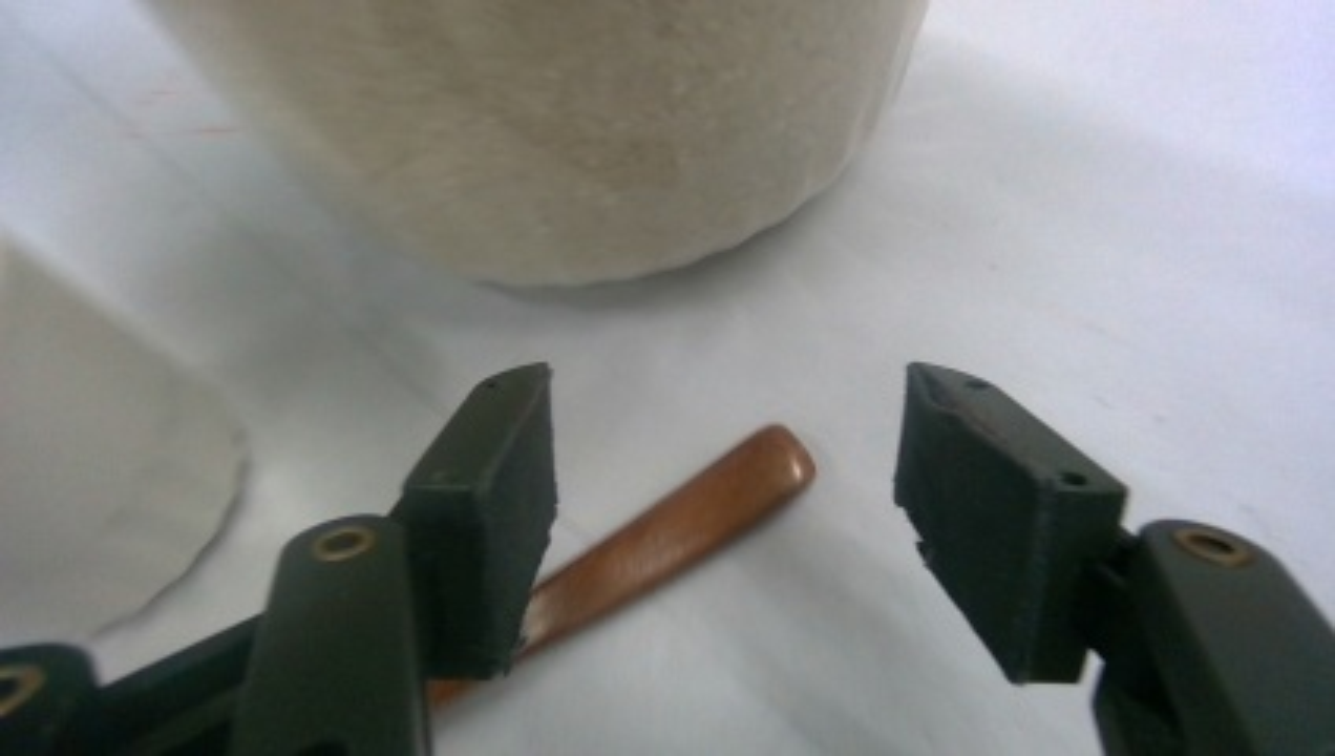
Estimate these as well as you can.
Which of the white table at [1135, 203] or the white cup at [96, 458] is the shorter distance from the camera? the white cup
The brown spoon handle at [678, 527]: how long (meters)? about 0.067 meters
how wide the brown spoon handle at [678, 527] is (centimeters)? about 1.3 centimeters
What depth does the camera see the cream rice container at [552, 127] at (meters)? about 0.111 meters
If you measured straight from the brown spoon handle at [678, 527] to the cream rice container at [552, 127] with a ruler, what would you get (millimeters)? about 78 millimeters
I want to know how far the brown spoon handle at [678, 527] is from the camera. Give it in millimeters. about 137 millimeters
